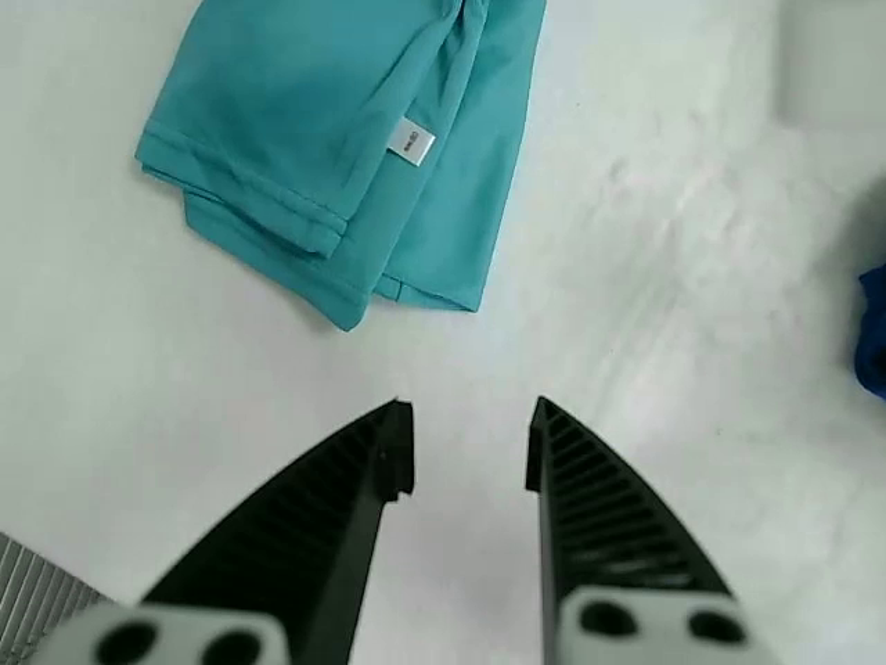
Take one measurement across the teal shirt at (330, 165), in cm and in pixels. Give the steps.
Real size ≈ 16.1 cm
Edges: (141, 165), (515, 165)
Size in pixels = 515 − 141 = 374 px
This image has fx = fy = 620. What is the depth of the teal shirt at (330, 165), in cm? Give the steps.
Distance = focal length × real size / size in pixels = 620 × 16.1 / 374 = 26.7 cm
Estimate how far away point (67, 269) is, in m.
0.299
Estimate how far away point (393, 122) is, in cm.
24.0
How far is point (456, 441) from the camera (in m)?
0.266
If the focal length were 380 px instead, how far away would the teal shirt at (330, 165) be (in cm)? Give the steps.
Distance = focal length × real size / size in pixels = 380 × 16.1 / 374 = 16.4 cm
